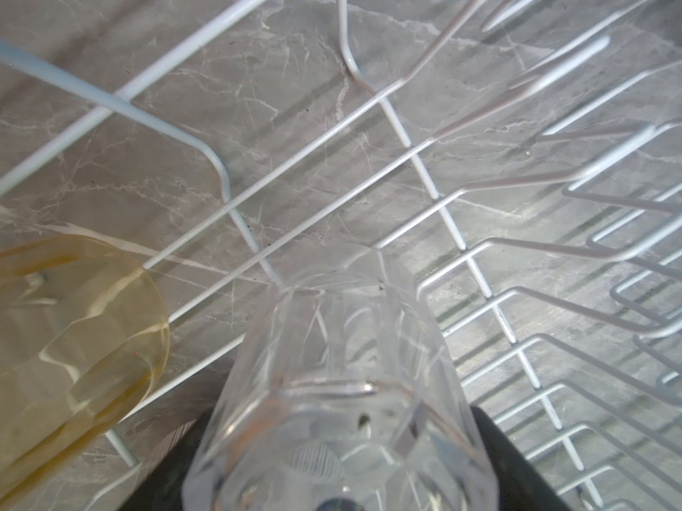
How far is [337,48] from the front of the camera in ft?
0.527

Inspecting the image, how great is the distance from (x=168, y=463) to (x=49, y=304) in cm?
7.7

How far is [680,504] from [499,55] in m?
0.271

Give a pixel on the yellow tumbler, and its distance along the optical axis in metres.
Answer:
(14, 347), 0.101 metres

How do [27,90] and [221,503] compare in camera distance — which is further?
[27,90]

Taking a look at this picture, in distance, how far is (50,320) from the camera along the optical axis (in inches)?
4.39

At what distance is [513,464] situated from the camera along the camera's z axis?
74 mm

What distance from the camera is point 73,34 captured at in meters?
0.158

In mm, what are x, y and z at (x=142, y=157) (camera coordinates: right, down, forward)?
(-101, -47, 169)

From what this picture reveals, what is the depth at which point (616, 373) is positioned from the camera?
19.4cm

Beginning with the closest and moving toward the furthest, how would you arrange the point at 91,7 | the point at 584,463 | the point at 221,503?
the point at 221,503
the point at 91,7
the point at 584,463

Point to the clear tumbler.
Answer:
(338,409)

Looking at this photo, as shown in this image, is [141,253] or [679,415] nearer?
[141,253]

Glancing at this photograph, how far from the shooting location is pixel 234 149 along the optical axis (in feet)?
0.555

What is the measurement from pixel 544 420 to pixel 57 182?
0.957ft

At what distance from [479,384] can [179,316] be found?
170 mm

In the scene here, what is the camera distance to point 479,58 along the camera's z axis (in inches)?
6.38

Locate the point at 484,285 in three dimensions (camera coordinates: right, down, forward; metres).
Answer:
(0.078, 0.015, 0.184)

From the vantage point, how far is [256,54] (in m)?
0.161
